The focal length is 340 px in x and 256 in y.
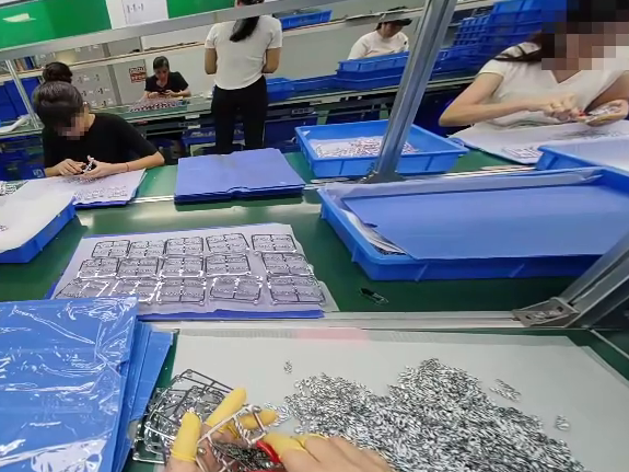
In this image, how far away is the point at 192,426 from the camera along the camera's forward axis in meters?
0.257

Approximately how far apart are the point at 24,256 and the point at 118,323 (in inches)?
16.76

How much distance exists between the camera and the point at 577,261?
75.9cm

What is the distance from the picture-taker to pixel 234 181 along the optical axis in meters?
1.086

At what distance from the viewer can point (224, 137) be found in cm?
264.9

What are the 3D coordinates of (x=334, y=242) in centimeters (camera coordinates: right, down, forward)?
(3.6, 2.1, 87.2)

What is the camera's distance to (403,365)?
0.520 m

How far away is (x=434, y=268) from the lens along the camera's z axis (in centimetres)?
68.3

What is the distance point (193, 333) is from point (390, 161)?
2.727ft

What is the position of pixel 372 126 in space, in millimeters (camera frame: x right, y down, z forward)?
(200, -614, 1812)

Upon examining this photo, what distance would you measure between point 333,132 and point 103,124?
946 mm

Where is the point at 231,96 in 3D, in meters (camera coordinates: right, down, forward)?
(-0.551, -1.249, 2.446)

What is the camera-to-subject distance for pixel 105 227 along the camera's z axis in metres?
3.268

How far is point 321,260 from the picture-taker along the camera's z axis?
31.72 inches

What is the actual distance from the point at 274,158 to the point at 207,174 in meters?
0.250

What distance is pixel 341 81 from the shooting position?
3.054 meters
